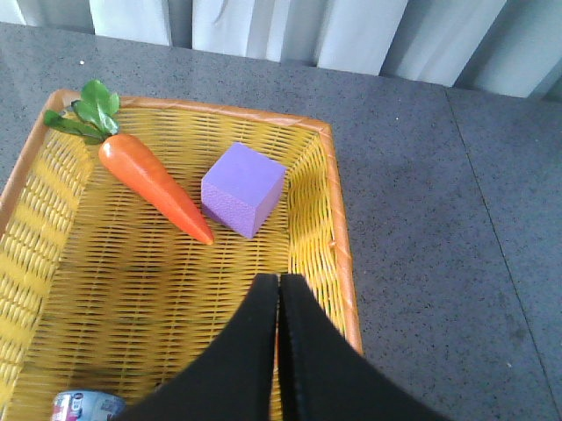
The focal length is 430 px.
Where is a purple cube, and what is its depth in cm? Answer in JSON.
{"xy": [242, 184], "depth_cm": 39.9}
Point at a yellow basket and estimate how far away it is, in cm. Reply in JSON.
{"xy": [114, 298], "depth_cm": 38.0}
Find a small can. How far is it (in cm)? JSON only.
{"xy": [73, 405], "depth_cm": 28.8}
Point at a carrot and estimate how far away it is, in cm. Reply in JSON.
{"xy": [127, 158], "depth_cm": 40.4}
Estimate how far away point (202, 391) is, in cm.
6.2
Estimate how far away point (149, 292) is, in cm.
38.9
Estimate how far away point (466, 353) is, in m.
0.420
